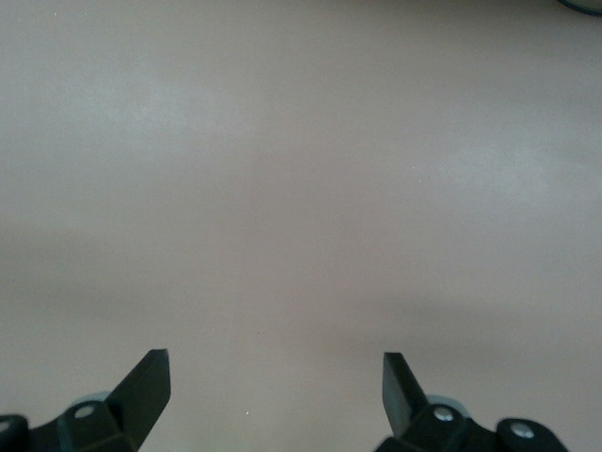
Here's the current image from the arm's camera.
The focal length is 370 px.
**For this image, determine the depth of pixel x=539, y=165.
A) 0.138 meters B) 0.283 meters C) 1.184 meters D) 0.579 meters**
D

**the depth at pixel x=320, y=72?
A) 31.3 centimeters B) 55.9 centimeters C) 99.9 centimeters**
B

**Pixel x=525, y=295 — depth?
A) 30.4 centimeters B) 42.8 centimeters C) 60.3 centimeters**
C

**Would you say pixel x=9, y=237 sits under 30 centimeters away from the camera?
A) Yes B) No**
B

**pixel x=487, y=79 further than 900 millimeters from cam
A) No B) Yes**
A

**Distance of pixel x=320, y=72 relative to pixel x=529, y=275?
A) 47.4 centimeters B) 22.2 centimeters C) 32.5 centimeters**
A

